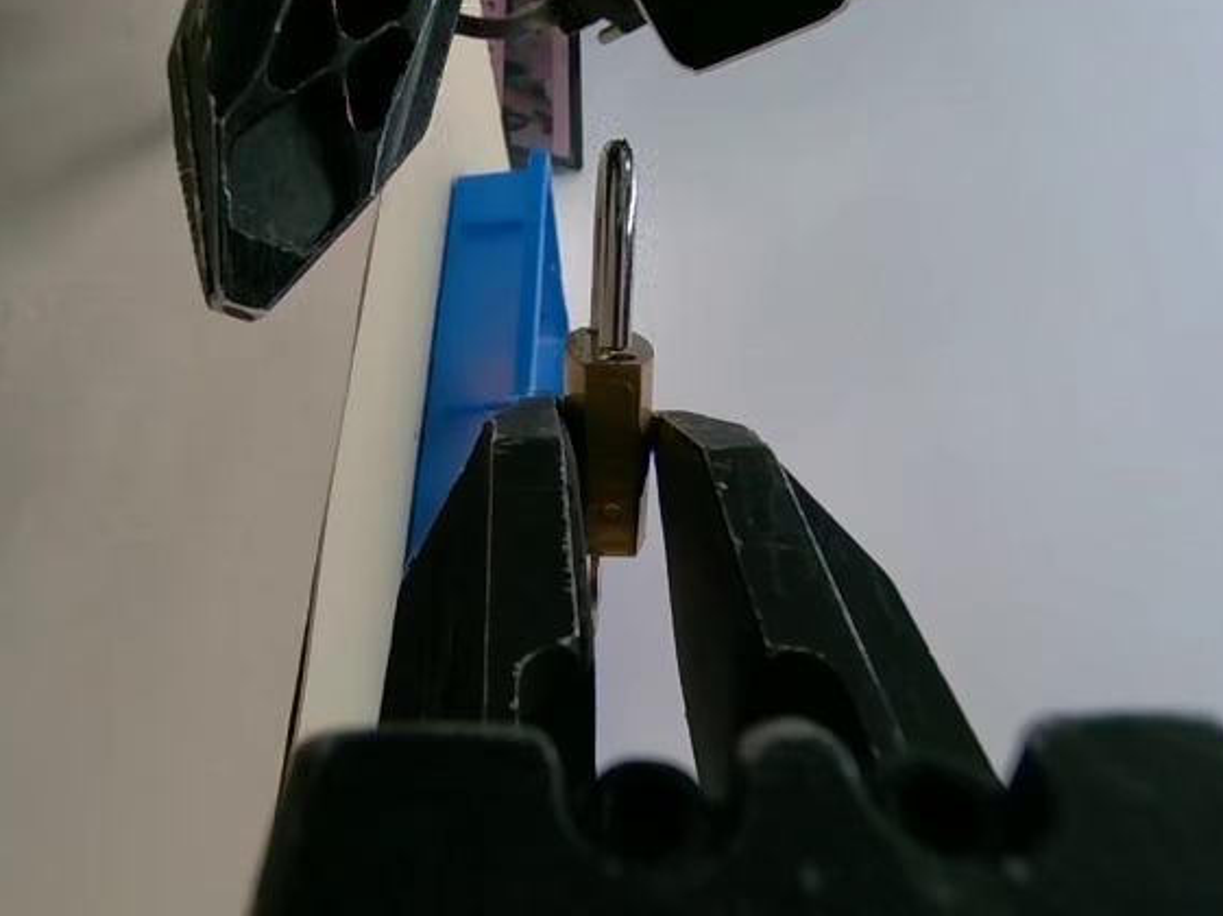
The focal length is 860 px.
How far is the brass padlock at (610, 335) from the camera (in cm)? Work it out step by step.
Physical size ≈ 5.2 cm
Opposite edges: (610, 142), (610, 557)
Size in pixels = 557 - 142 = 415 px
Distance from the camera = focal length × physical size / size in pixels = 860 × 5.2 / 415 = 10.8 cm
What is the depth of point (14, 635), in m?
0.17
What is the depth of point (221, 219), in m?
0.09
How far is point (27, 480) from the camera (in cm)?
17.0
